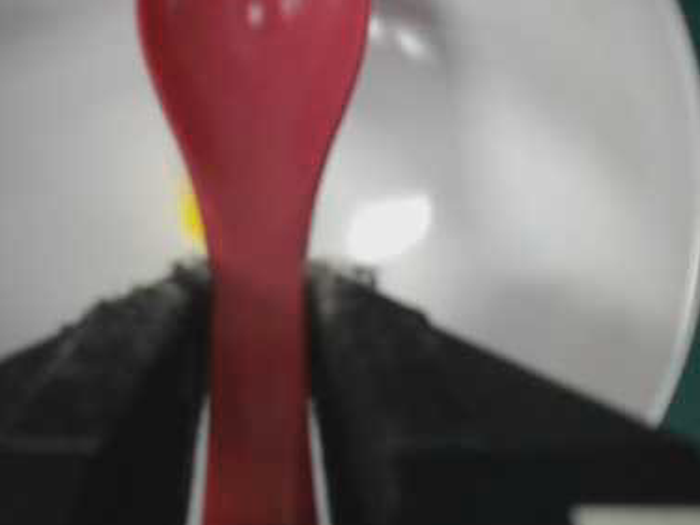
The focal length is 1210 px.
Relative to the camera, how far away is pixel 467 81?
8.84 inches

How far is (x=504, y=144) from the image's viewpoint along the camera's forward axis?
221mm

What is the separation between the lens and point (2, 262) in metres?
0.230

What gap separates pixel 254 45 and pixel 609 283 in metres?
0.069

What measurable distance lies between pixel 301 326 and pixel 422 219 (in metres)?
0.074

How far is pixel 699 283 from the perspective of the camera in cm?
18.0

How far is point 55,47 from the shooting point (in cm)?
22.7

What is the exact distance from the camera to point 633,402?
0.608 ft

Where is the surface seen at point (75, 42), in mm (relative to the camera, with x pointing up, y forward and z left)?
(42, 227, 52)

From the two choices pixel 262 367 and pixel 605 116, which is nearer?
pixel 262 367

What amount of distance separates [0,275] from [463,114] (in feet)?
0.305

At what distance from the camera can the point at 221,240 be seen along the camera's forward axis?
16.7 cm

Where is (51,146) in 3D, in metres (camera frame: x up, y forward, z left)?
(0.022, 0.232, 0.058)

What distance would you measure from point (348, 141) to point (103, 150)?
4.8cm

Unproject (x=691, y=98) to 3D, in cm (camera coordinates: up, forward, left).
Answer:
(2.4, 17.8, -4.9)

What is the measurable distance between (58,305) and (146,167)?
0.105ft

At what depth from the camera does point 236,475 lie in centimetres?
15.7

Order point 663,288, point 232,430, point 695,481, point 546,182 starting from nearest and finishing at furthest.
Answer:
point 695,481, point 232,430, point 663,288, point 546,182

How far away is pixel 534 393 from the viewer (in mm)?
102

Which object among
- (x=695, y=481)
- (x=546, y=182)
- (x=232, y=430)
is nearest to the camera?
(x=695, y=481)

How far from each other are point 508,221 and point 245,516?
8.8 centimetres

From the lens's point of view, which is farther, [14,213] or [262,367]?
[14,213]

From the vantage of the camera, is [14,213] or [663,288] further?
[14,213]
